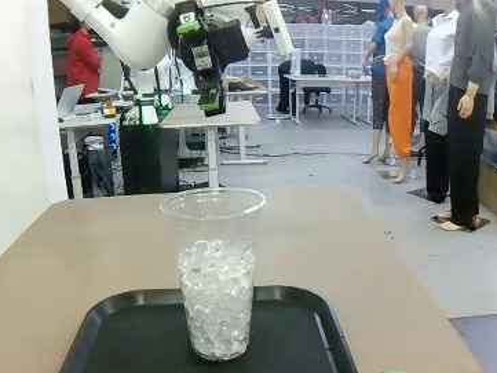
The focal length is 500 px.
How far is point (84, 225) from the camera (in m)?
0.839
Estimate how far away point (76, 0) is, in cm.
72.9
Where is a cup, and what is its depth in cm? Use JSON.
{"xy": [215, 219], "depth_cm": 39.1}
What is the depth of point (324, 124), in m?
5.942
